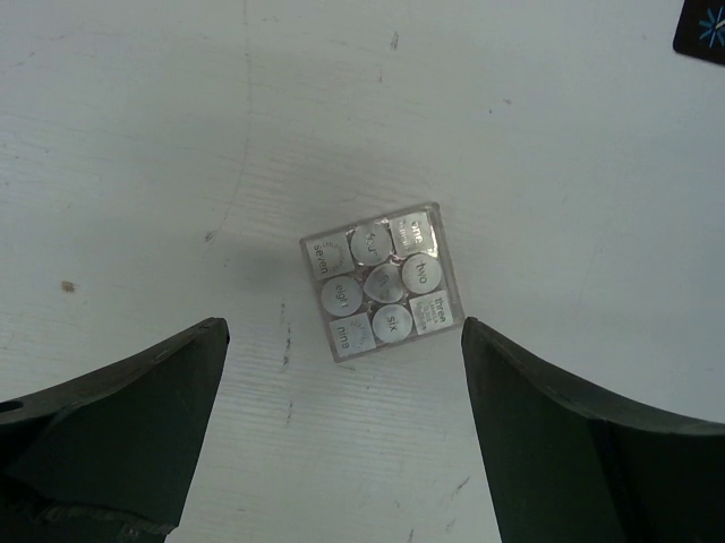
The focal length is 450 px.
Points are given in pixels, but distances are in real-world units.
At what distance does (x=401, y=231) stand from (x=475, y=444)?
0.420 feet

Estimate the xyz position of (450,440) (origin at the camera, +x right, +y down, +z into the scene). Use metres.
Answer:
(0.049, 0.091, 0.248)

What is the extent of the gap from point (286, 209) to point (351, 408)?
11.1 centimetres

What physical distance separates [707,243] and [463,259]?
0.14 m

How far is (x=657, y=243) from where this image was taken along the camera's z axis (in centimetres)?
24.1

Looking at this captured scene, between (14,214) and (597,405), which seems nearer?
(597,405)

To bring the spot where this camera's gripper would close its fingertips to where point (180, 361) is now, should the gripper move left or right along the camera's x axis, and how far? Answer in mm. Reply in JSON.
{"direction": "left", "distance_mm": 40}

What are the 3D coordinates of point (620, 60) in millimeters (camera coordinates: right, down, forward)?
(131, -111, 224)

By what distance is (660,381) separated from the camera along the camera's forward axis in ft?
0.83

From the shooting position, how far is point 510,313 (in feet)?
0.79

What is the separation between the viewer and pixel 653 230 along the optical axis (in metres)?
0.24

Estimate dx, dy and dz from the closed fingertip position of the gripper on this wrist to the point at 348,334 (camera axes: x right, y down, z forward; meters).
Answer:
(-0.001, 0.012, 0.079)

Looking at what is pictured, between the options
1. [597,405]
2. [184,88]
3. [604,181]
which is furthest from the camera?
[604,181]

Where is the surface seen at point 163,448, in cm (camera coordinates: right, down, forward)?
(-4.6, 4.0, 10.2)

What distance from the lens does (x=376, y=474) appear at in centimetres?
24.7

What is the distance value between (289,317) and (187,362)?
114 mm

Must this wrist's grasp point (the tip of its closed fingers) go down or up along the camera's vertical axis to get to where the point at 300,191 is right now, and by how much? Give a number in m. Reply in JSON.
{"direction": "up", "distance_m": 0.059}

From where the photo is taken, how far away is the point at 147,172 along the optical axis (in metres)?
0.21

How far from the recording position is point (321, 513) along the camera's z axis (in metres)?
0.25

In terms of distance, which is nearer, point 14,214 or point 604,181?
point 14,214

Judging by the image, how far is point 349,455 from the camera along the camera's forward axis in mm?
243

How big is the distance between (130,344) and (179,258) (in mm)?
51

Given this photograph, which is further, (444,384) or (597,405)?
(444,384)

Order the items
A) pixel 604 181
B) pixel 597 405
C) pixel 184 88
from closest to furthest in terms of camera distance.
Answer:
pixel 597 405, pixel 184 88, pixel 604 181

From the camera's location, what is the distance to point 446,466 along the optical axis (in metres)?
0.25

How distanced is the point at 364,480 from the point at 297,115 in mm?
197

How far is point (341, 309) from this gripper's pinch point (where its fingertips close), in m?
0.08
